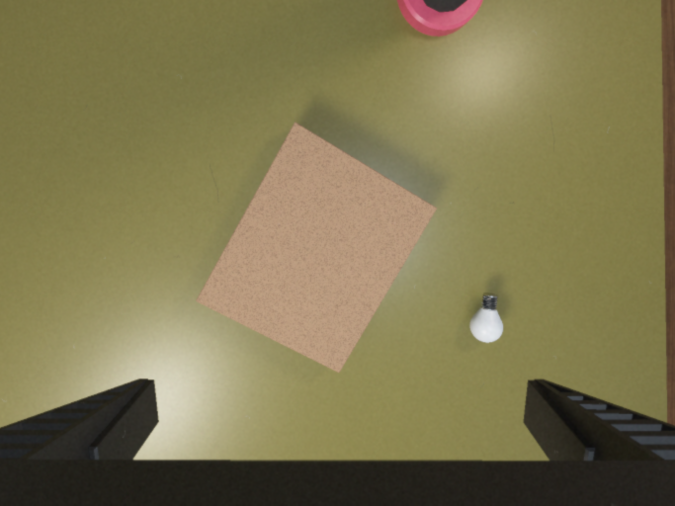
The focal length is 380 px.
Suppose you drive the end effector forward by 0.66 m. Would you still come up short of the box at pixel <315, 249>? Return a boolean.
false
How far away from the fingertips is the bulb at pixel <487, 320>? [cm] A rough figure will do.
Something like 36 cm.
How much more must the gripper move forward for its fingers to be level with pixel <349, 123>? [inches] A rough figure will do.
About 13 in along the axis.
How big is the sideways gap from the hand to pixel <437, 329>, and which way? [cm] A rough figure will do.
Probably 12 cm right.
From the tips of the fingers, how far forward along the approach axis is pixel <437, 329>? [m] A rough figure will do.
Approximately 0.33 m.
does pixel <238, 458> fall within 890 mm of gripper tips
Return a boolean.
true
